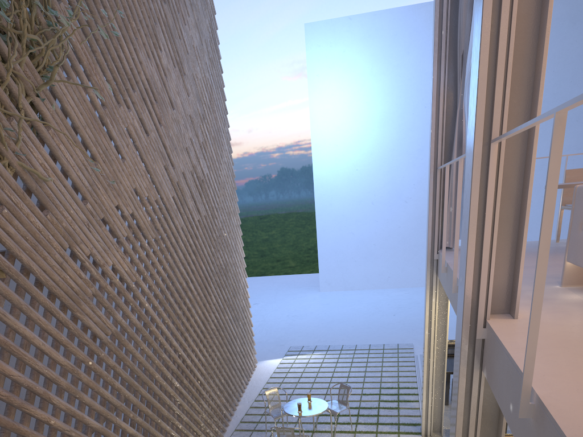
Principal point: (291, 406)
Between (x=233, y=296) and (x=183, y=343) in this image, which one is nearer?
(x=183, y=343)

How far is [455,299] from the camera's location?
2201mm

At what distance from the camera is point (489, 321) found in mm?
1416

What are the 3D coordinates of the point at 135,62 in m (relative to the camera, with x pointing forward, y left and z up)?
(2.52, 0.84, 1.85)

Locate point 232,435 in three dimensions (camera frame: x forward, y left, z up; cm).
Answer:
(396, 50, -24)

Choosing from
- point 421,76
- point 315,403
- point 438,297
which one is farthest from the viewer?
point 421,76

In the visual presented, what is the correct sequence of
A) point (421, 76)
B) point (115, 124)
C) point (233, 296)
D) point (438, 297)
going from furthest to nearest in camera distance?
1. point (421, 76)
2. point (233, 296)
3. point (438, 297)
4. point (115, 124)

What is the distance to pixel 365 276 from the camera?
9.28m

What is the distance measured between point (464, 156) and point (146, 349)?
67.7 inches

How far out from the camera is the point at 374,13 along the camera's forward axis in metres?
7.55

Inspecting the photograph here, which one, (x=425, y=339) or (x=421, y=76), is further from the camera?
(x=421, y=76)

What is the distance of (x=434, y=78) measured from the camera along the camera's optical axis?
2713 millimetres

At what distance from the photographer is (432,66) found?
2747 millimetres

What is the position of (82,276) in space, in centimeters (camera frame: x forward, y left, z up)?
(191, 85, 53)

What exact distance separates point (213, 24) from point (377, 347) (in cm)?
362

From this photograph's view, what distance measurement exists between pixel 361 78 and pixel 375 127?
0.77 meters

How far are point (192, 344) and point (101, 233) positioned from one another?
1.25 meters

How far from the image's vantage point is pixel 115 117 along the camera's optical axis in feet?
7.36

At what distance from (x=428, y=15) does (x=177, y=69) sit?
6498 millimetres

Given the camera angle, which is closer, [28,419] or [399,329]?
[28,419]

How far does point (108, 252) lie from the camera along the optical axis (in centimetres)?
213

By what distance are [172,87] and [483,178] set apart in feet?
8.61

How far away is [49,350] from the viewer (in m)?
1.67
